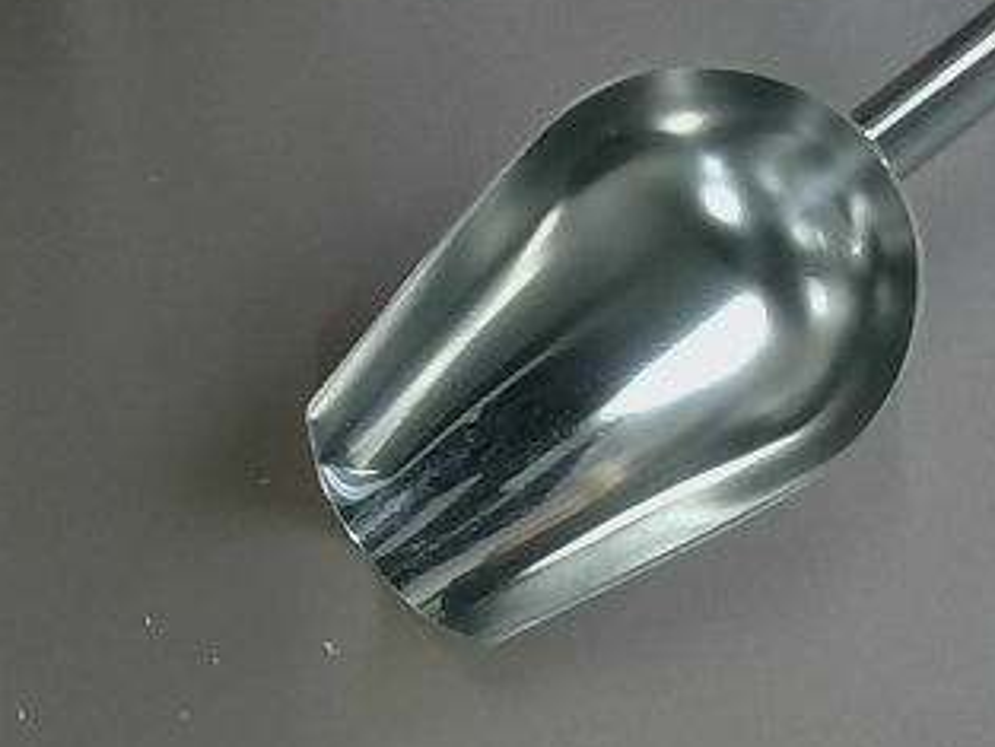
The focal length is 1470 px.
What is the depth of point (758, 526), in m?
0.355
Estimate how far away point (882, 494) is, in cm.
35.6
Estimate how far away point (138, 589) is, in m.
0.352
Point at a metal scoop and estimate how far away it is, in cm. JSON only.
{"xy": [662, 319], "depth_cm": 32.8}
